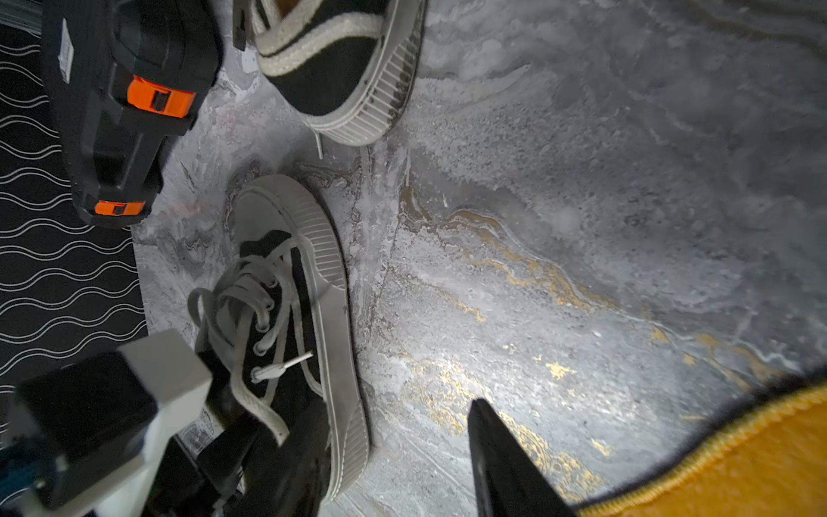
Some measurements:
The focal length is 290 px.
Flicking between left and right images of a stereo camera here, which would appear to jump less: the shoe @ (322,290) or the loose orange insole @ (738,461)?
Answer: the shoe
Which gripper side, left or right, should face away from the loose orange insole @ (738,461) for a sideways push, as the camera sees it?
Answer: left
If an outpainting tool extended the scene outward past the loose orange insole @ (738,461), away from the shoe @ (322,290), which border would grow, left or right?
Answer: right
If detections are sorted by top-left-origin y in ascending order, which comes first, the shoe @ (322,290) or the loose orange insole @ (738,461)?
Answer: the shoe
Using the usual image convention with the origin at the top-left corner, which has a smaller row index: the shoe @ (322,290) or the loose orange insole @ (738,461)?
Answer: the shoe
If pixel size alone were used to judge real size, would that method overestimate or underestimate the shoe @ (322,290) relative to the loose orange insole @ (738,461)?
Answer: underestimate
